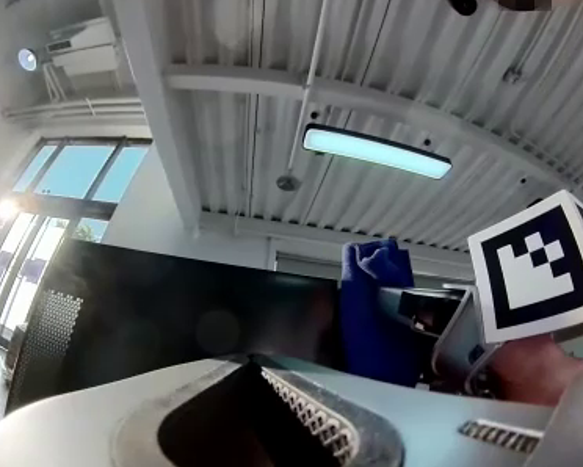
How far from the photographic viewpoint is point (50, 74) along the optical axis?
299.6 centimetres

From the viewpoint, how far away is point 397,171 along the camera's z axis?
2.36 metres

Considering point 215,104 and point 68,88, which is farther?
point 68,88

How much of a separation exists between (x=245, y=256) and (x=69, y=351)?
2.87 metres

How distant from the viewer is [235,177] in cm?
254.7

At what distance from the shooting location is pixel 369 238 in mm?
3403

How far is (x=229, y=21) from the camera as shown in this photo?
122.6cm

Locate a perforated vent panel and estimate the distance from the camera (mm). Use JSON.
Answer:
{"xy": [49, 339], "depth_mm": 162}

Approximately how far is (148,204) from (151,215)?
0.680 feet

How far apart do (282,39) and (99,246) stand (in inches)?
68.85

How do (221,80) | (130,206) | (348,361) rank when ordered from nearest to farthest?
(348,361) → (221,80) → (130,206)

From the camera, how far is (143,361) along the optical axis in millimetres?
182

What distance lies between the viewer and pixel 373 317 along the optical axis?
22.8 cm

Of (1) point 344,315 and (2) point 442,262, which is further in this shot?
(2) point 442,262

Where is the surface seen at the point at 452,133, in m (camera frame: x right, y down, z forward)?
(1.298, -0.783, 1.701)

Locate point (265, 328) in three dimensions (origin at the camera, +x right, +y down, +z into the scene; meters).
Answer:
(-0.024, 0.095, 0.225)

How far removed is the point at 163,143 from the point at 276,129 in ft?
3.26

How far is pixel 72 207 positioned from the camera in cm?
309.6
